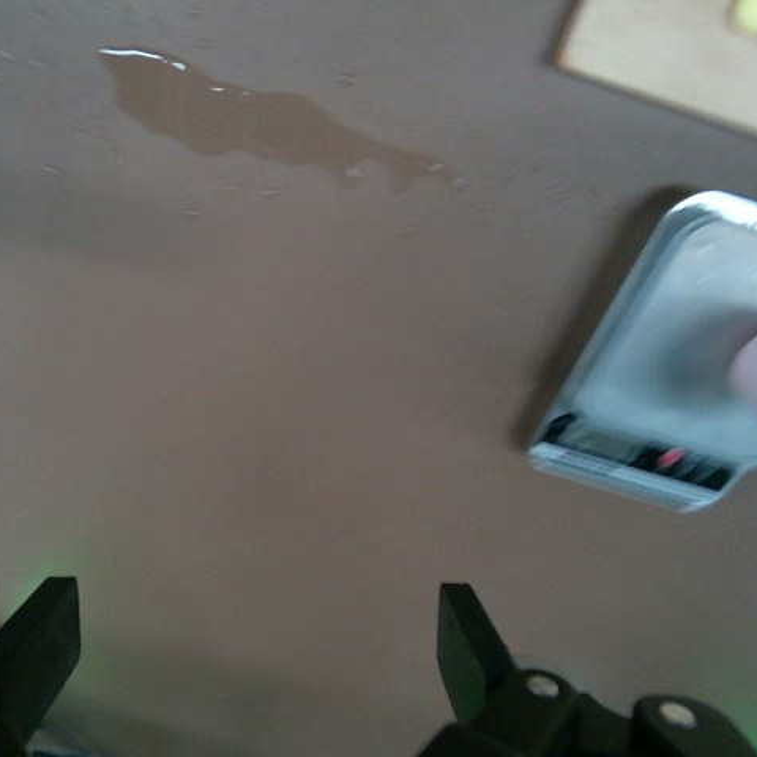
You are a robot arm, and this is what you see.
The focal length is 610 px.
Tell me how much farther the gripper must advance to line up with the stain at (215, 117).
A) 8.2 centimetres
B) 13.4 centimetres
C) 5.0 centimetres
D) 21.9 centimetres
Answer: D)
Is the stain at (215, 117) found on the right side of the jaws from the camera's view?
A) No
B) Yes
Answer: A)
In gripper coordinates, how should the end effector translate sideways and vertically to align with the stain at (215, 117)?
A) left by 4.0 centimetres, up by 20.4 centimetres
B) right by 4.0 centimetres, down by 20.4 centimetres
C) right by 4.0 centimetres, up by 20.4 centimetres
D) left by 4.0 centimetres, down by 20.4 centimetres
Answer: A)
